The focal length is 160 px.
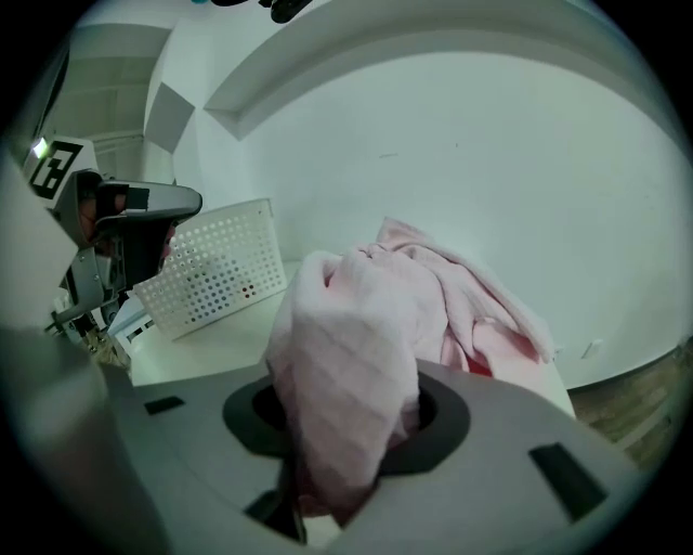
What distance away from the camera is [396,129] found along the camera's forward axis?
32.5cm

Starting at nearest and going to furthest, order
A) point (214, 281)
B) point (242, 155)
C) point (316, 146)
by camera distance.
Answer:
point (214, 281) → point (316, 146) → point (242, 155)

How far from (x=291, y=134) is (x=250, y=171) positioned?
0.249m

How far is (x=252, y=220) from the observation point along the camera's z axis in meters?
0.295

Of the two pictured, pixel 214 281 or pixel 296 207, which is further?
pixel 296 207

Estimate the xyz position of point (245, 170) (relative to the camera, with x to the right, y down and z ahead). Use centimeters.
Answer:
(-42.3, -44.2, 56.2)

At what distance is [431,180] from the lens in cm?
34.9

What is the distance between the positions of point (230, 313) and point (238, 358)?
0.143 meters

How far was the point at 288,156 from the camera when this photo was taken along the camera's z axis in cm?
46.8

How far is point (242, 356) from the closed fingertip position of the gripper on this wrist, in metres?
0.191

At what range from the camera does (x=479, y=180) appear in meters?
0.298

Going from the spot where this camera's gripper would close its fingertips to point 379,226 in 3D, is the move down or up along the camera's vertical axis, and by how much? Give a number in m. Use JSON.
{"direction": "up", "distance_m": 0.194}

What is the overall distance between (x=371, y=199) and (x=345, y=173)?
109mm

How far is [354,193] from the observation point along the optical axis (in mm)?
443

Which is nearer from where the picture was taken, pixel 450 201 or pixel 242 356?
pixel 242 356

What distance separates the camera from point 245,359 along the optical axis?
0.202 meters

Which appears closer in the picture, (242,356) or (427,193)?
(242,356)

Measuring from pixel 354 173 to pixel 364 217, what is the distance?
12.7cm

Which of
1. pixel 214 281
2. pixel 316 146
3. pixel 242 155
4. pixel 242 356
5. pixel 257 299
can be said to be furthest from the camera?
pixel 242 155

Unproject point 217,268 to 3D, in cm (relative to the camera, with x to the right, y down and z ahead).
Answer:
(-25.0, -1.3, 27.3)

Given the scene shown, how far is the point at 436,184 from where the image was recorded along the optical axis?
34.8 centimetres

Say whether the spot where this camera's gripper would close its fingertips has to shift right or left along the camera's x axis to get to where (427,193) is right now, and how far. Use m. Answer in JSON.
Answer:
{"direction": "right", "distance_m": 0.216}

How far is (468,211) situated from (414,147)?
21.0cm

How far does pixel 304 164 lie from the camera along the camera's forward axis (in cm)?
46.1

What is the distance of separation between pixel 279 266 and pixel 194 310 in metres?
0.206

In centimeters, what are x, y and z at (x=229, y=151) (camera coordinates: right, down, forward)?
(-47.0, -50.3, 48.6)

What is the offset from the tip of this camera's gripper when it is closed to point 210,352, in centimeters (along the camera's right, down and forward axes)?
(-21.4, 7.5, 10.3)
